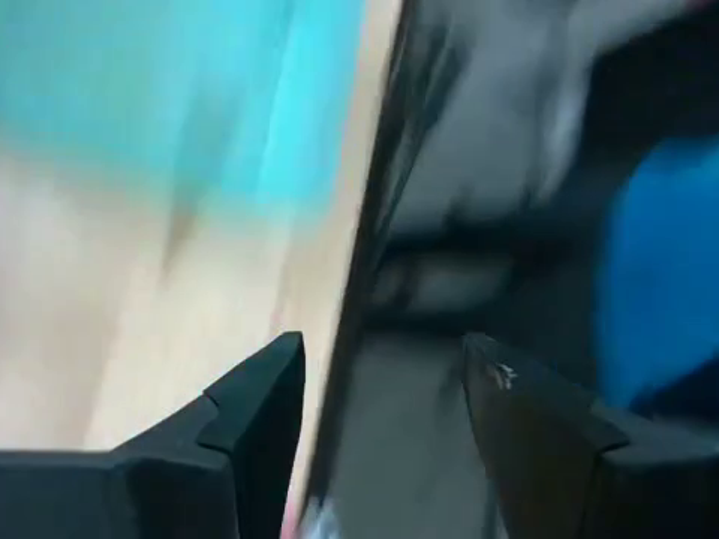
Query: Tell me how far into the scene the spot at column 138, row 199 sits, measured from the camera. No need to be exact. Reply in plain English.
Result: Roughly 253 millimetres.
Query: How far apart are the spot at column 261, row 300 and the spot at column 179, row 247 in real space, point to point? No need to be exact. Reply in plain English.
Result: About 60 millimetres apart.
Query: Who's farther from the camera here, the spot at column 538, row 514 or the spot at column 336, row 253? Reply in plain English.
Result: Farther: the spot at column 336, row 253
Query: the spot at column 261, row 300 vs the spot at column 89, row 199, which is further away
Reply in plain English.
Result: My answer is the spot at column 261, row 300.
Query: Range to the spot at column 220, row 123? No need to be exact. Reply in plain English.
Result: Around 285 millimetres.
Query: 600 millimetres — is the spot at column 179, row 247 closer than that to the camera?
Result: Yep
